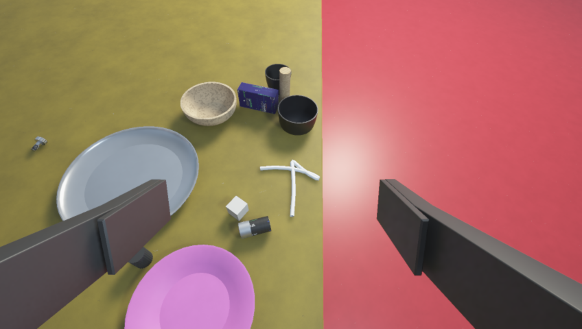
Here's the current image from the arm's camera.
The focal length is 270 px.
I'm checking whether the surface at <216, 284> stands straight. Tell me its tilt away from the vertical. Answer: 90 deg.
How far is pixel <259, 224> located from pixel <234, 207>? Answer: 52 millimetres.
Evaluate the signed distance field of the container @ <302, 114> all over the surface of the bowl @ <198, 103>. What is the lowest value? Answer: 91 millimetres.
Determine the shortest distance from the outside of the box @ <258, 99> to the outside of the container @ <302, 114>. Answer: 12 millimetres.
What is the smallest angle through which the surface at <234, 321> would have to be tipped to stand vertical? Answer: 63 deg.
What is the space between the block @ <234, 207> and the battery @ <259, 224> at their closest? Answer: 10 millimetres.
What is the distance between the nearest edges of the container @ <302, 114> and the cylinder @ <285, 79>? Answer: 19 millimetres.
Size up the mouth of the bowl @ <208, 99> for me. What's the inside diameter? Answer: 108 millimetres.
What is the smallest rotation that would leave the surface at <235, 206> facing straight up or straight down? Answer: 0 deg.
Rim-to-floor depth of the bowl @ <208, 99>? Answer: 38 millimetres.
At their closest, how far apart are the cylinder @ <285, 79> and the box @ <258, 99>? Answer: 12 millimetres.
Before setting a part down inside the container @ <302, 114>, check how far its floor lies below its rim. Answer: 39 millimetres.
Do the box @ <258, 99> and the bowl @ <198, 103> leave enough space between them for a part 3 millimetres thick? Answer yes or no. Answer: Yes.
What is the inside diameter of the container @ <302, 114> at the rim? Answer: 81 millimetres.
